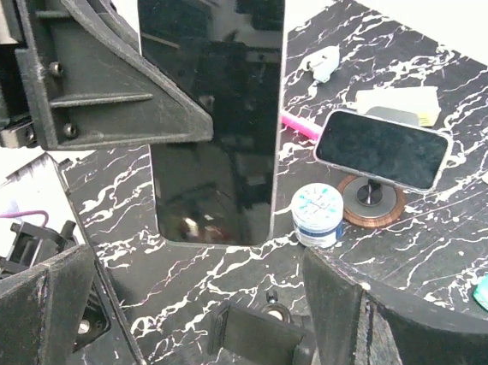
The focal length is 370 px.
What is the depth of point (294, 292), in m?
0.487
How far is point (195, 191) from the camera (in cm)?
20.9
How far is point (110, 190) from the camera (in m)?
0.666
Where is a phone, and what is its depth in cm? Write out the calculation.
Location: (389, 151)
Edges: (322, 133), (443, 166)
Size in pixels = sqrt((443 - 322)**2 + (166 - 133)**2) = 125 px
Actual size ~ 14.5 cm
Distance = focal length * actual size / size in pixels = 370 * 14.5 / 125 = 42.9 cm
